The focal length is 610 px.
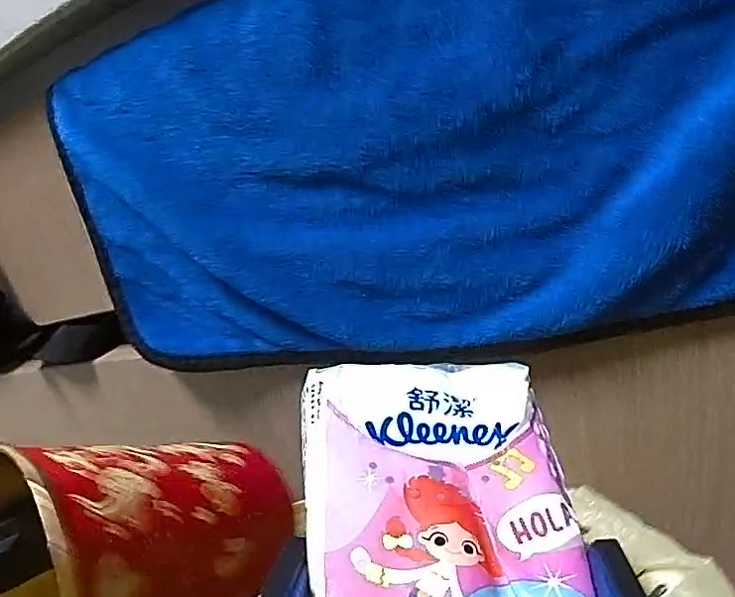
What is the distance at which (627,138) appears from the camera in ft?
0.656

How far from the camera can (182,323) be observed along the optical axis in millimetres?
301

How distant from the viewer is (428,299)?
0.830 ft

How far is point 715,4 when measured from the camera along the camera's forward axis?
169 mm

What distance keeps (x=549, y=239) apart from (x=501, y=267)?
22mm

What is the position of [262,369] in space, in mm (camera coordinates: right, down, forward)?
(-55, 36, 311)

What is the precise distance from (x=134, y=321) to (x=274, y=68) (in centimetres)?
15.1

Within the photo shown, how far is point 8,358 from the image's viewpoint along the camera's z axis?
0.399m

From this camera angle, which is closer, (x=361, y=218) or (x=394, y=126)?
(x=394, y=126)

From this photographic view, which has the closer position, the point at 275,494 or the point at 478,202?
the point at 275,494

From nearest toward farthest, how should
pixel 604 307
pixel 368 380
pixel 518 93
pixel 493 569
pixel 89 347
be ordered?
1. pixel 493 569
2. pixel 368 380
3. pixel 518 93
4. pixel 604 307
5. pixel 89 347

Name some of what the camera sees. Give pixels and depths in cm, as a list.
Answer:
- yellowish bag (662, 576): 20.3 cm

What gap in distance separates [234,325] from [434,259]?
0.355 ft

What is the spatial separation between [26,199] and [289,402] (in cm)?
19.9

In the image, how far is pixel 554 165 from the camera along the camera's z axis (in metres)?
0.214

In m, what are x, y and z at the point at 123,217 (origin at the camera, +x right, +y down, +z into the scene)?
(-0.120, -0.043, 0.283)

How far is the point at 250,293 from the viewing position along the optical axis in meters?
0.276

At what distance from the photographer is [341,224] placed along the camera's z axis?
9.93 inches
